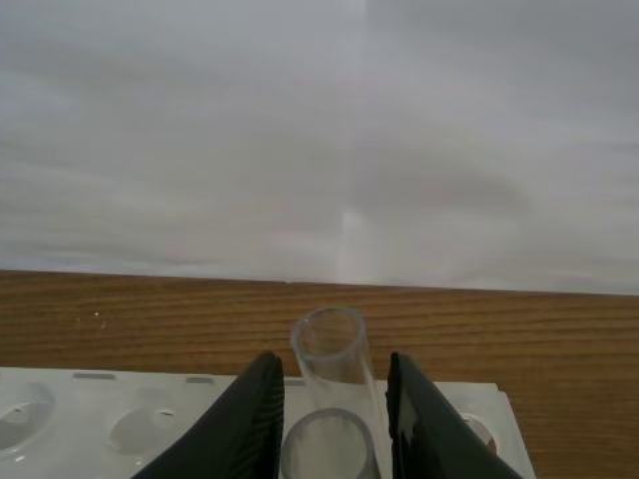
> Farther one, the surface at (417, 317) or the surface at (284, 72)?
surface at (417, 317)
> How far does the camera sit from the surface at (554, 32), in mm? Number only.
209
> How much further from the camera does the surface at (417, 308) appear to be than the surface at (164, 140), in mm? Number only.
41
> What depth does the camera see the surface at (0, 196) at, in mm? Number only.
267
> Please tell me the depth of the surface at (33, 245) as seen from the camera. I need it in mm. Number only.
289
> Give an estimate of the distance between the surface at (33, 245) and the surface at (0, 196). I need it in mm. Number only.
37
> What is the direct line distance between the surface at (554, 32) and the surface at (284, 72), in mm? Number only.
134
